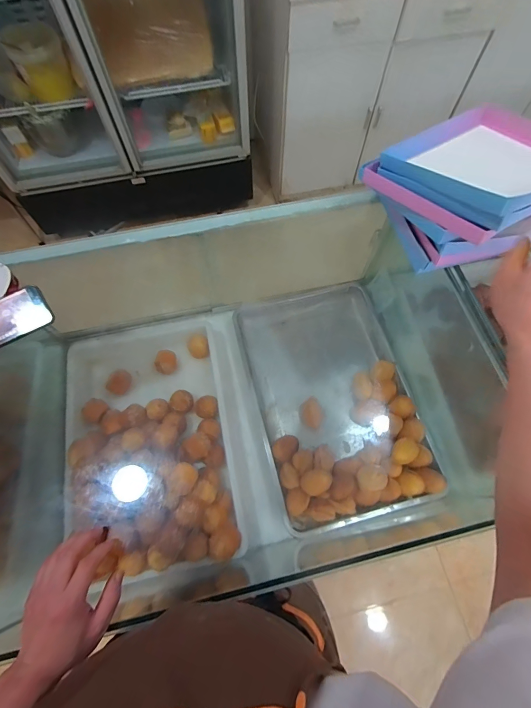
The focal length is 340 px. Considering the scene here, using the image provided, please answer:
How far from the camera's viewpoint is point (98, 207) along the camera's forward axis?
5.713 feet

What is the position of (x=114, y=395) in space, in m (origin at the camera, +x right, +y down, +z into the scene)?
(-0.380, 0.105, 0.845)

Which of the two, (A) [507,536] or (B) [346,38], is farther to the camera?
(B) [346,38]

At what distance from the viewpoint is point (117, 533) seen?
26.22 inches

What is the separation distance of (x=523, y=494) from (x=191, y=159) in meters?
1.884

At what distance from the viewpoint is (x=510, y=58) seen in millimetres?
1535

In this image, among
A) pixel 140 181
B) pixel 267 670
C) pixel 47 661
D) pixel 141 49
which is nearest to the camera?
pixel 267 670

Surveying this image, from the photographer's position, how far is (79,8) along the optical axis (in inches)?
43.81

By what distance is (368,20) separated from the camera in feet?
4.239

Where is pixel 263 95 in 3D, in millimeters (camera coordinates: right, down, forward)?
(-10, -1349, 1758)

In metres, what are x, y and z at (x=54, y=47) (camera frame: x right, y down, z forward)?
(-0.879, -1.274, 1.397)

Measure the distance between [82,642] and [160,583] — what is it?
30.5 cm

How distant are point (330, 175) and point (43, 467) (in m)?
1.834

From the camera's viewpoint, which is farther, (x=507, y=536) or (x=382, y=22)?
(x=382, y=22)

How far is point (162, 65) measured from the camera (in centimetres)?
146.6

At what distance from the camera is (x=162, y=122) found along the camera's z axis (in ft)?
5.433

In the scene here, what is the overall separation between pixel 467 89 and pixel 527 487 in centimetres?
204.1

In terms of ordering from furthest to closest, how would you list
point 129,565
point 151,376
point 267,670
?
point 151,376 → point 129,565 → point 267,670

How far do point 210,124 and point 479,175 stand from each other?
1500mm

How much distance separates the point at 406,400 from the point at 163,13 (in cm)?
173.8

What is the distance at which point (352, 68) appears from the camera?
1.425 m

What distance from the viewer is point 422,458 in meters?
0.774
